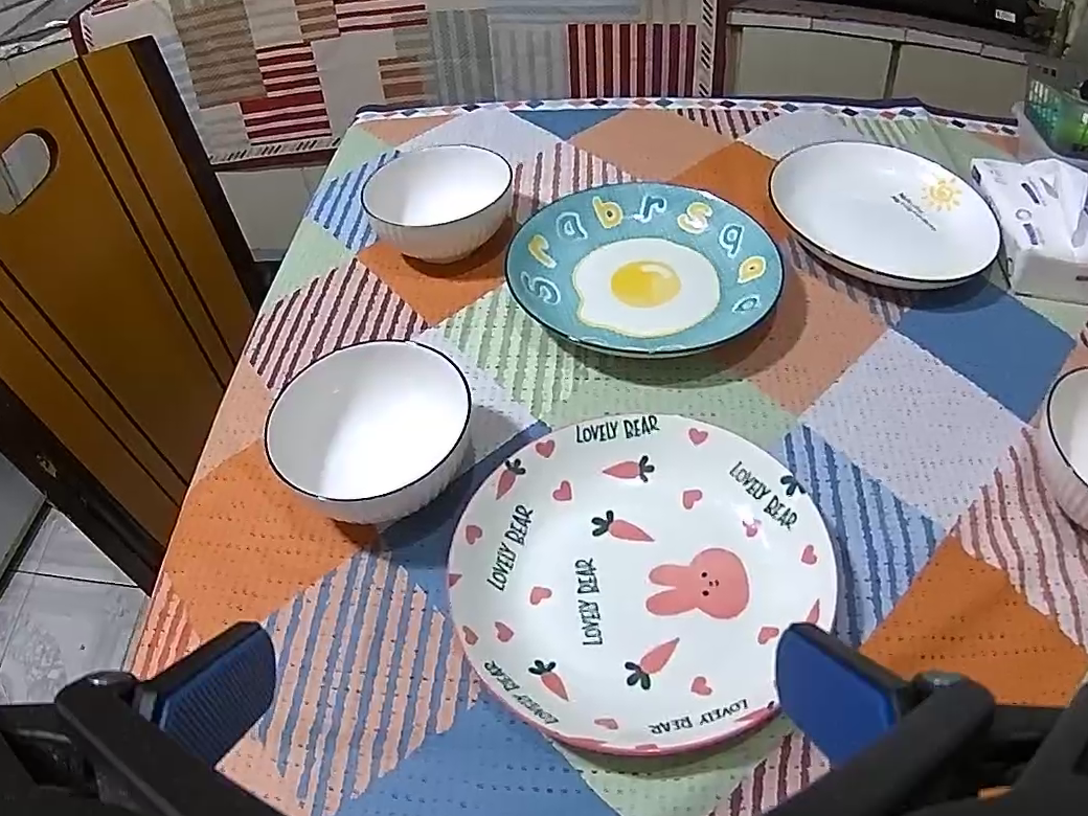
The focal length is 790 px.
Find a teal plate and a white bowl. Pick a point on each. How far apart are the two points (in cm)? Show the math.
Teal plate: pixel (656, 271), depth ≈ 57.1 cm
White bowl: pixel (365, 431), depth ≈ 49.1 cm
Difference across the image ≈ 23.4 cm
Depth difference = 57.1 - 49.1 = 8.0 cm
Total distance = √(difference across the image² + depth difference²) = √(23.4² + 8.0²) = 24.7 cm
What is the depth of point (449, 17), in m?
1.342
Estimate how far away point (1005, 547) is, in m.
0.402
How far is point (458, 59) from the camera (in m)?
1.411
